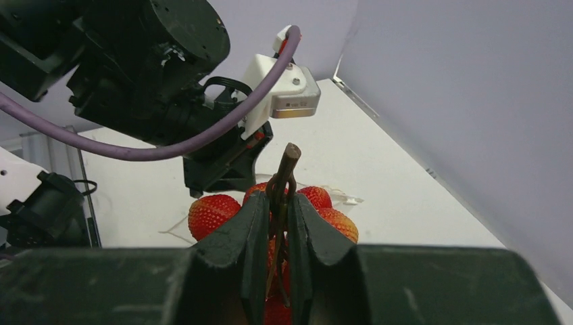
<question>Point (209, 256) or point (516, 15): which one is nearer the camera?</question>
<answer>Point (209, 256).</answer>
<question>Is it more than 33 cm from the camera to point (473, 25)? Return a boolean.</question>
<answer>True</answer>
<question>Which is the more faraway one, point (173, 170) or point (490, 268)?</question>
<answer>Point (173, 170) sits farther back.</answer>
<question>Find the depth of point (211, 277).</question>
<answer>Looks like 4 cm.</answer>
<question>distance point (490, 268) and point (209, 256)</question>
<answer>approx 6 cm</answer>
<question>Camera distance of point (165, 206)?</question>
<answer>The camera is 55 cm from point (165, 206).</answer>
